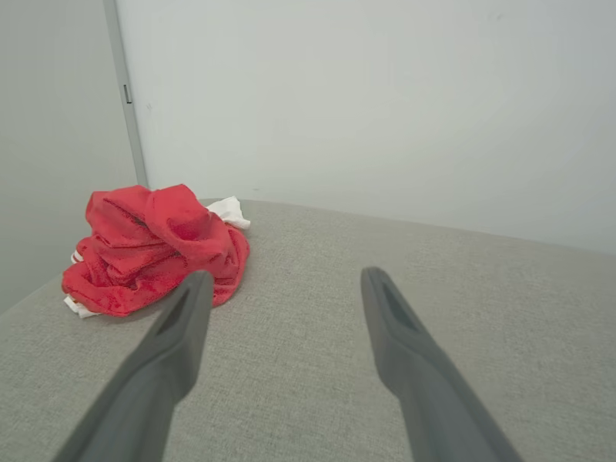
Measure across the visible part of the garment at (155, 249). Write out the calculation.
True size ≈ 9.1 cm
Endpoints: (153, 190), (157, 301)
Apparent size = √((157 − 153)² + (301 − 190)²) = 111 px
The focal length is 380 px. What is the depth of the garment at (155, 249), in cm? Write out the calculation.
Depth = focal length × true size / apparent size = 380 × 9.1 / 111 = 31.2 cm
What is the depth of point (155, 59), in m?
0.73
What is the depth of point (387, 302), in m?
0.09
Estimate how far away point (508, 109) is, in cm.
57.9
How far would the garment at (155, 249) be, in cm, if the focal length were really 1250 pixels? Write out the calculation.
Depth = focal length × true size / apparent size = 1250 × 9.1 / 111 = 102.5 cm
